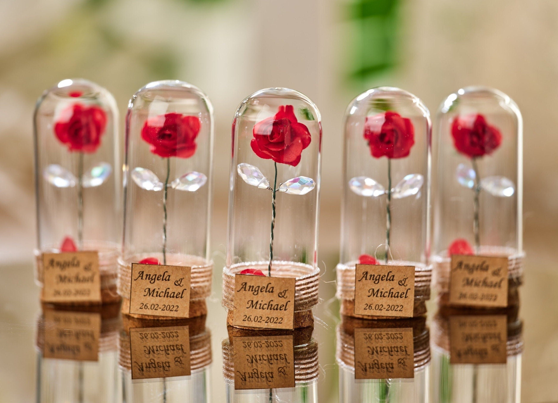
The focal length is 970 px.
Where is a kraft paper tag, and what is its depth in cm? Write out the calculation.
Location: (264, 302)
Endpoints: (234, 297), (294, 307)
Size in pixels = sqrt((294 - 234)^2 + (307 - 297)^2) = 61 px
Real size ≈ 2.3 cm
Depth = focal length * real size / size in pixels = 970 * 2.3 / 61 = 36.6 cm
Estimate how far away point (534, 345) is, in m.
0.36
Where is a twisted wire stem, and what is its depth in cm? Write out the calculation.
Location: (273, 225)
Endpoints: (269, 276), (276, 163)
Size in pixels = sqrt((276 - 269)^2 + (276 - 163)^2) = 113 px
Real size ≈ 4.4 cm
Depth = focal length * real size / size in pixels = 970 * 4.4 / 113 = 37.8 cm
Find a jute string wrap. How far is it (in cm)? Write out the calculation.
Location: (278, 270)
Endpoints: (223, 278), (318, 283)
Size in pixels = sqrt((318 - 223)^2 + (283 - 278)^2) = 95 px
Real size ≈ 3.6 cm
Depth = focal length * real size / size in pixels = 970 * 3.6 / 95 = 36.8 cm
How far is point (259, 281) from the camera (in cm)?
36.1
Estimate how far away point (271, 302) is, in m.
0.36
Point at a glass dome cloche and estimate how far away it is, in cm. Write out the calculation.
Location: (274, 195)
Endpoints: (276, 88), (294, 326)
Size in pixels = sqrt((294 - 276)^2 + (326 - 88)^2) = 239 px
Real size ≈ 9.3 cm
Depth = focal length * real size / size in pixels = 970 * 9.3 / 239 = 37.7 cm
